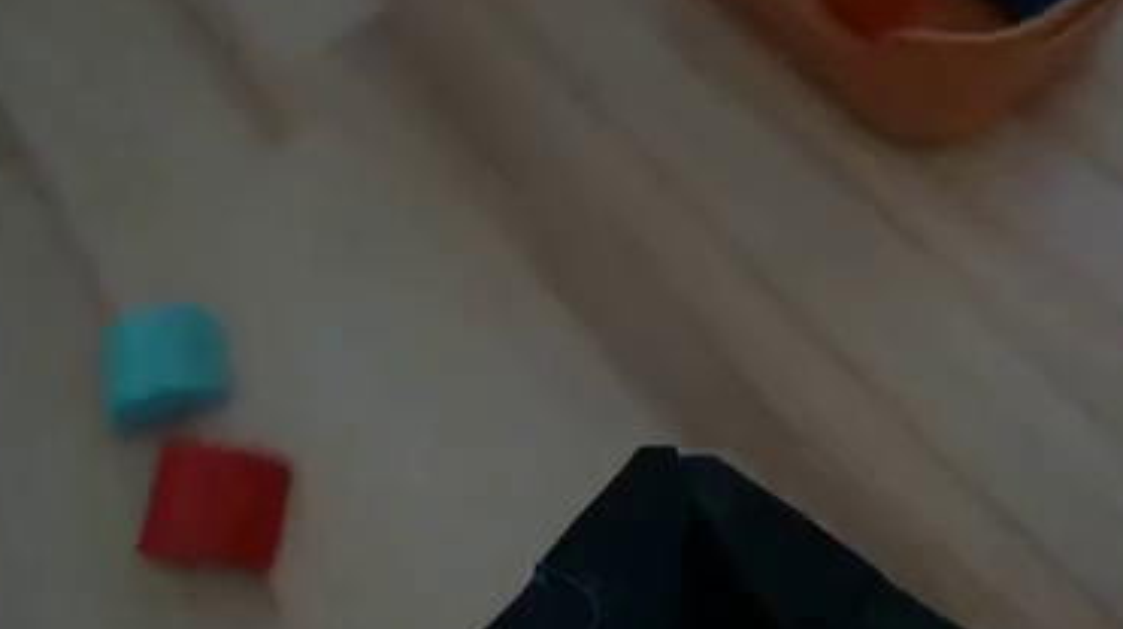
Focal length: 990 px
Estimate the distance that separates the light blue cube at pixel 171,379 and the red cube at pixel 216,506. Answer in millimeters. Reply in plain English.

Measured in 3D, the distance from the light blue cube at pixel 171,379 to the red cube at pixel 216,506 is 44 millimeters.

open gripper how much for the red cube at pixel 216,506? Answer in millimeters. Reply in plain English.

Edge to edge, the red cube at pixel 216,506 spans 35 millimeters.

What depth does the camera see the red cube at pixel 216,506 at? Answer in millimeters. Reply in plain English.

The z-distance from the camera to the red cube at pixel 216,506 is 263 millimeters.

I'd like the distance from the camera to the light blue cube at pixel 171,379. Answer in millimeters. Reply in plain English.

The distance between the lens and the light blue cube at pixel 171,379 is 284 millimeters.

